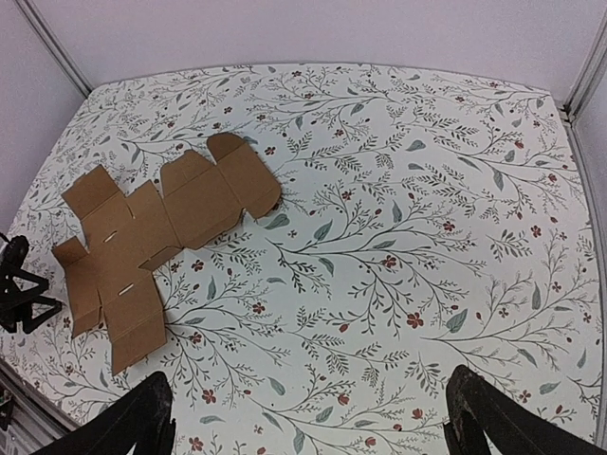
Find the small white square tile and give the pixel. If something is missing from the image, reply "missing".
missing
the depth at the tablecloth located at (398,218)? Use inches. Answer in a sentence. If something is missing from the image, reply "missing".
From the look of it, the tablecloth located at (398,218) is 15.5 inches from the camera.
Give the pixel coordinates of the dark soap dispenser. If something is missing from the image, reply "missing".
missing
